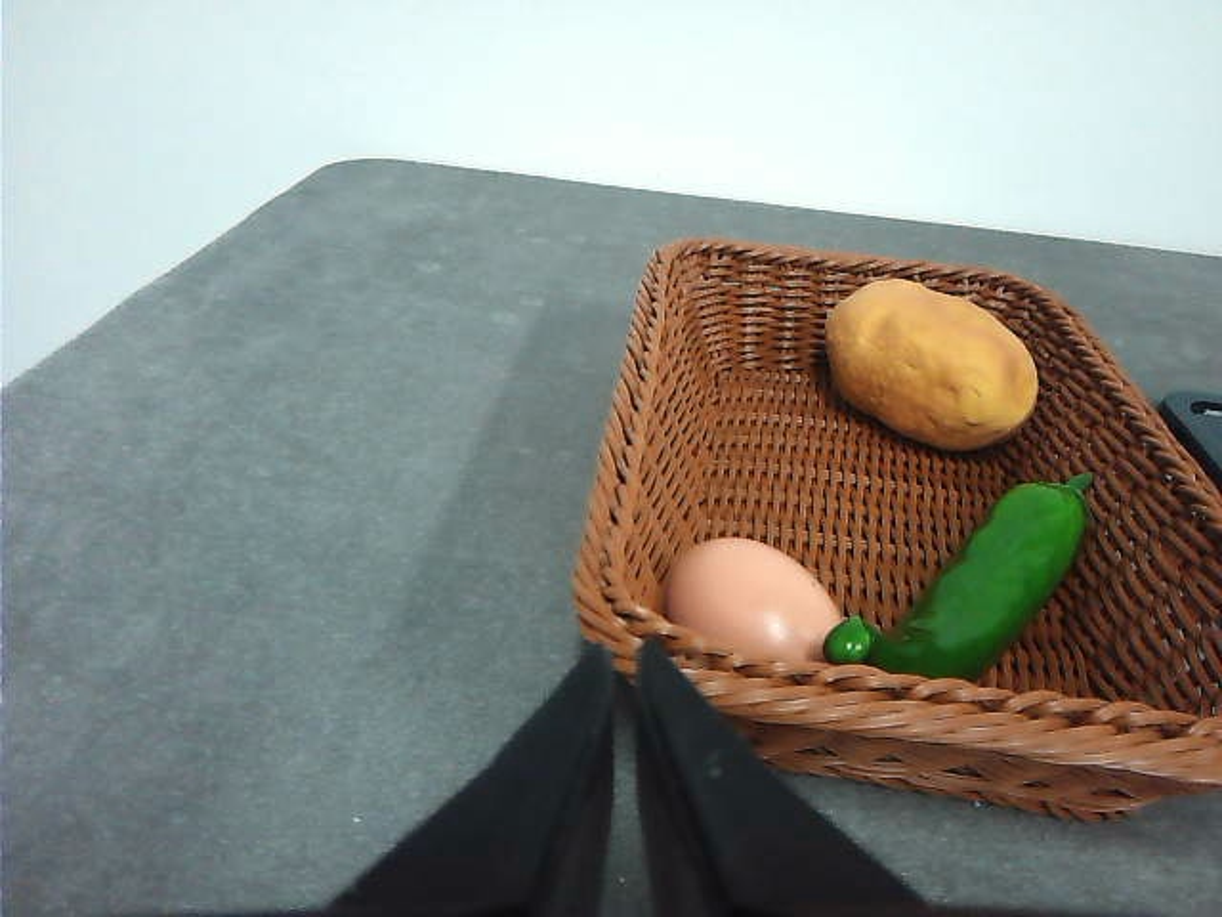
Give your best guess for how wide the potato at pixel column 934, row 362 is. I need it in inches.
The potato at pixel column 934, row 362: about 2.5 inches.
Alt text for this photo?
A robot gripper points at the near corner of a wicker basket of play food on a gray tabletop.
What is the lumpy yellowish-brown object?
It looks like a potato, probably a toy one.
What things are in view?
A brown woven basket holding a potato, an egg and a green pepper sits on a gray table, with a dark object at the right edge and black gripper fingers in front.
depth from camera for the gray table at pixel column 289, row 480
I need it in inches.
The depth is 13.5 inches.
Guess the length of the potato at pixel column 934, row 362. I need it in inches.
3.5 inches.
